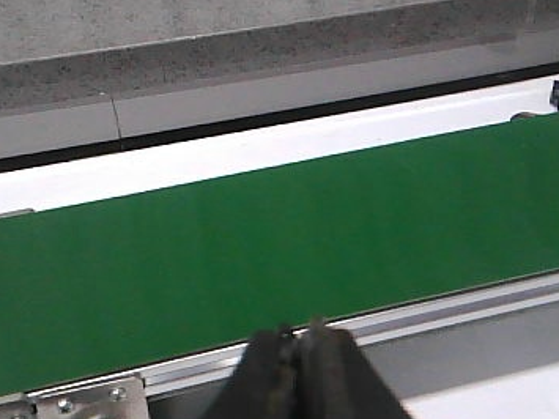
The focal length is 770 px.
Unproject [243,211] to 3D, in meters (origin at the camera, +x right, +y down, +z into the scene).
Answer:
(-0.022, 0.001, 0.468)

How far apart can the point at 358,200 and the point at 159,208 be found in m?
0.122

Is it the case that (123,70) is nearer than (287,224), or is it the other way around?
(287,224)

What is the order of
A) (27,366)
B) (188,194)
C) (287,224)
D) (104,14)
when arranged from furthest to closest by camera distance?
(104,14)
(188,194)
(287,224)
(27,366)

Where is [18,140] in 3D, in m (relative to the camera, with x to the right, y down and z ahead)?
(-0.218, -0.057, 0.654)

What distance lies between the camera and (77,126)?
0.658 meters

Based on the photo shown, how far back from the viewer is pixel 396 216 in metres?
0.452

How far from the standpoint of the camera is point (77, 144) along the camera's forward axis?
2.197 feet

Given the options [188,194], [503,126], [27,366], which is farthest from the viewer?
[503,126]

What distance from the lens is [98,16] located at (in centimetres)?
66.8

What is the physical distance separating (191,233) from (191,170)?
19.0cm

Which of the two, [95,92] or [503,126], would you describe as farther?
[95,92]

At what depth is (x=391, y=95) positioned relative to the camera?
71.1cm

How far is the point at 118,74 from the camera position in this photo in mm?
629

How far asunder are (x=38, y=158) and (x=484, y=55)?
408 mm

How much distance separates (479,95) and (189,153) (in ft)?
0.892

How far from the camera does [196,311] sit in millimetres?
402

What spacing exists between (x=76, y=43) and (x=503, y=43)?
376mm

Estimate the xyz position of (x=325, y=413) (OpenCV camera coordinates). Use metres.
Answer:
(0.005, 0.024, 0.092)

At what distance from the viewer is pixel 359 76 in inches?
27.20

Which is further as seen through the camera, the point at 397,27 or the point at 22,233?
the point at 397,27

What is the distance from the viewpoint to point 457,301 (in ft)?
1.299

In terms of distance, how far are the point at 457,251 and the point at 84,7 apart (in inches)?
17.02
